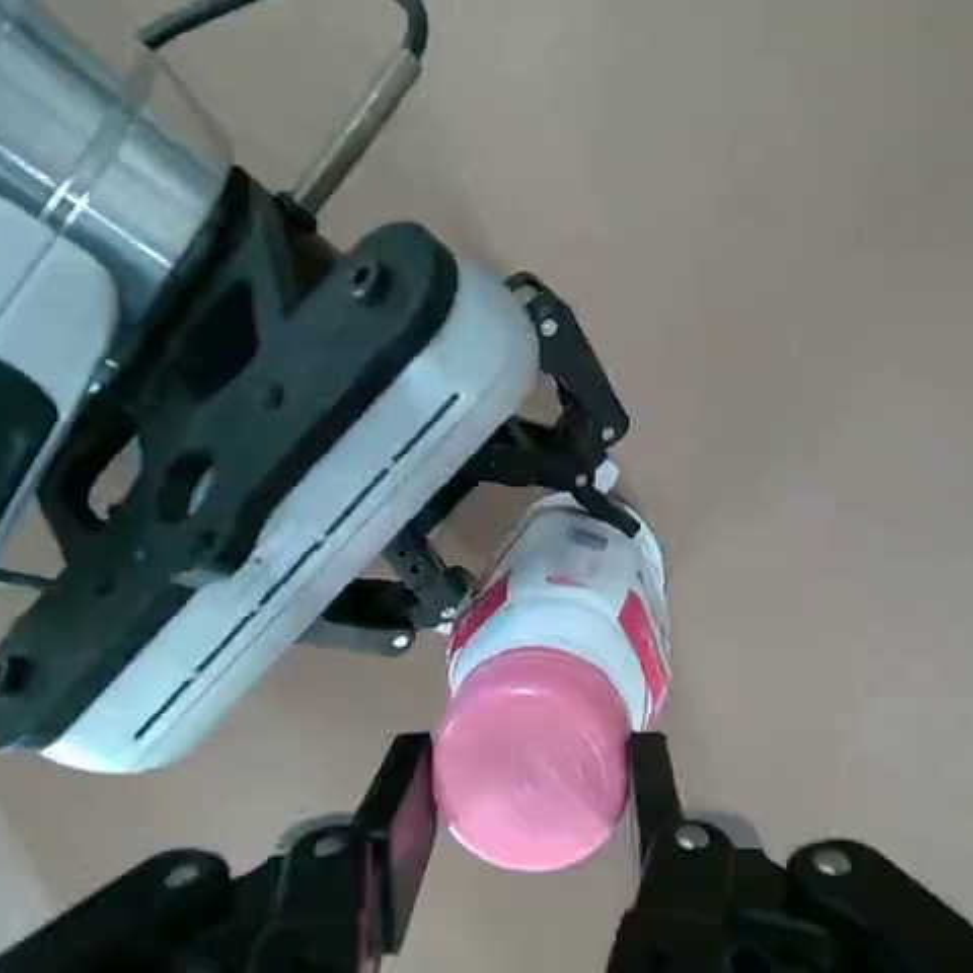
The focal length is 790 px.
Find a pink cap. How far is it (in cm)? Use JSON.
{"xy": [532, 775], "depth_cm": 13.8}
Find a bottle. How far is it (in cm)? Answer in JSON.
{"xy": [560, 649], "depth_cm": 15.4}
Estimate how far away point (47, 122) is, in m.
0.127
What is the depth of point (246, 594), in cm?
13.4
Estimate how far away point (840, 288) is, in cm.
32.1
